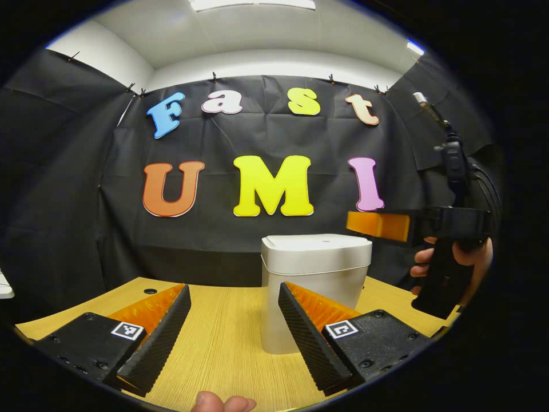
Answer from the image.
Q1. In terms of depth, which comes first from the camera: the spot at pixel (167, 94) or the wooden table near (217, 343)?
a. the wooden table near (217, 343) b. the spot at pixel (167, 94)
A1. a

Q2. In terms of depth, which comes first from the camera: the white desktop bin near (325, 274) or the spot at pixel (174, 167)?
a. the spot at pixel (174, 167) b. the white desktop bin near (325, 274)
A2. b

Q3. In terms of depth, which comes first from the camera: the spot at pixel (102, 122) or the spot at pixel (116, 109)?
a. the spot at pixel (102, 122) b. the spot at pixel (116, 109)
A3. a

